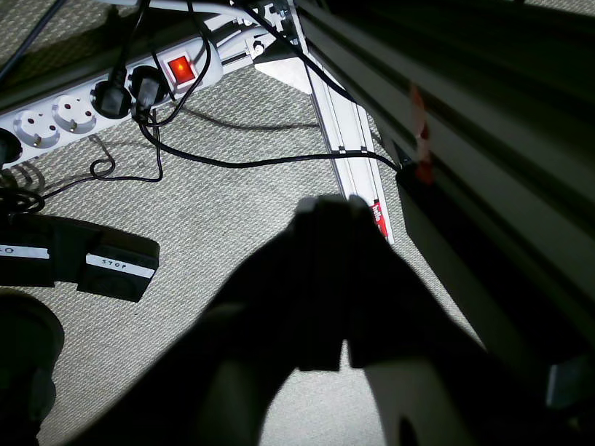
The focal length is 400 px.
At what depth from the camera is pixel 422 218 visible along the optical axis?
18.2 cm

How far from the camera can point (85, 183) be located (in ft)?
1.970

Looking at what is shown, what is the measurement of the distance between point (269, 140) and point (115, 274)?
31.9 centimetres

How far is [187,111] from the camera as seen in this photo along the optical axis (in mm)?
567

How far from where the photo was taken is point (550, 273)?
0.115 m

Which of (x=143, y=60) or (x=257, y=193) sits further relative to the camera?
(x=257, y=193)

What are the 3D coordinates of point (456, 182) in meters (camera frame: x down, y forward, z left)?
(-0.017, 0.161, -0.067)

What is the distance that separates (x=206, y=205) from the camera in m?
0.651

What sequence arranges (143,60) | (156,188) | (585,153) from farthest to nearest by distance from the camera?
1. (156,188)
2. (143,60)
3. (585,153)

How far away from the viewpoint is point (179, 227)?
66.7 centimetres

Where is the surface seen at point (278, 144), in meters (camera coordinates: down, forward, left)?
(-0.119, 0.611, 0.027)

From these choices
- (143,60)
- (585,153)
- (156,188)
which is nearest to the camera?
(585,153)

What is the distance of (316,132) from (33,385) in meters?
0.652

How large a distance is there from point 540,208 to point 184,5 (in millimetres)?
405

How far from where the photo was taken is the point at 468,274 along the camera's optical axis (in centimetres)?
14.5

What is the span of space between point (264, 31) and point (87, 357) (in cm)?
70.6

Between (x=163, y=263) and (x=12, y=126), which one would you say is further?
(x=163, y=263)

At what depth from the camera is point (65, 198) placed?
60.9cm

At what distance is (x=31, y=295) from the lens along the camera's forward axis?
2.302ft

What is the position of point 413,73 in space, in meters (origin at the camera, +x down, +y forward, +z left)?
(-0.064, 0.169, -0.050)

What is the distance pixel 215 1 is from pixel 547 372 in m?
0.427

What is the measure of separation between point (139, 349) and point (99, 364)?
0.087 meters

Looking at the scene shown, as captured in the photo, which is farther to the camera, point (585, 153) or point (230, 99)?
point (230, 99)
